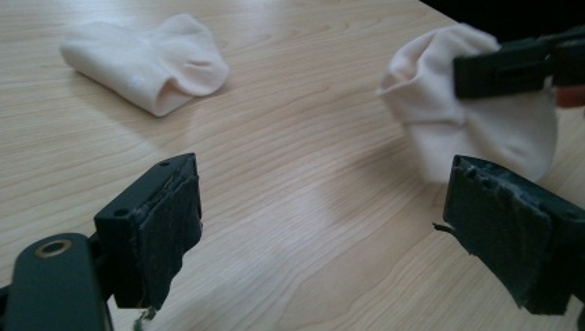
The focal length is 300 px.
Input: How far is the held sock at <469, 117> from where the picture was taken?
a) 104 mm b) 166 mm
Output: b
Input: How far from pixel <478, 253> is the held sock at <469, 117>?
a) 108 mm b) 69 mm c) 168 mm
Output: a
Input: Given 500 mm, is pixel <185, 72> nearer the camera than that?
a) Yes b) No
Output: a
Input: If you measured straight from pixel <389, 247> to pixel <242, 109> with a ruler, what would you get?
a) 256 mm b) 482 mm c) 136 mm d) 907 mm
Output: c
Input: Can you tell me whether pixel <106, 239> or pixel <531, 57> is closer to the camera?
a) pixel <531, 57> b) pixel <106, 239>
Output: b
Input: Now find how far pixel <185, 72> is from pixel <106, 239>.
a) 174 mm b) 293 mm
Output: a
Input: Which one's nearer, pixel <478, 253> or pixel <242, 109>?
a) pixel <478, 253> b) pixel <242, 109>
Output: a
